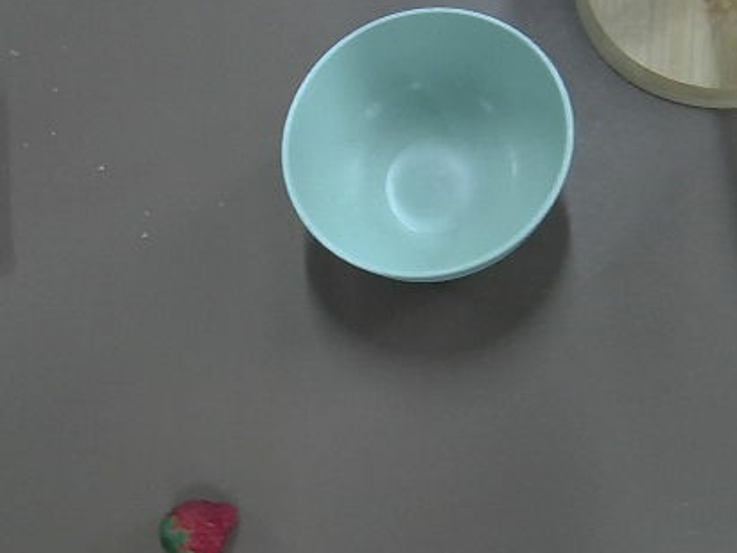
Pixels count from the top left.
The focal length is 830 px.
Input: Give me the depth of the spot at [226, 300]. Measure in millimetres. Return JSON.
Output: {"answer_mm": 438}
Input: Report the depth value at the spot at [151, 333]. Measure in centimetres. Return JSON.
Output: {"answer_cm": 44.3}
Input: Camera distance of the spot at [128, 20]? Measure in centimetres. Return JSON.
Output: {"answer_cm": 50.6}
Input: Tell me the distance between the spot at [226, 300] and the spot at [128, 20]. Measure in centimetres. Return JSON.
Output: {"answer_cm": 19.3}
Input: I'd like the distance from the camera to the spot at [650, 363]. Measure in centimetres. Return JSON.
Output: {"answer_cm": 38.3}
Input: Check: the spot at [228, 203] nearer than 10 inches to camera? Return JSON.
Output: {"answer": false}
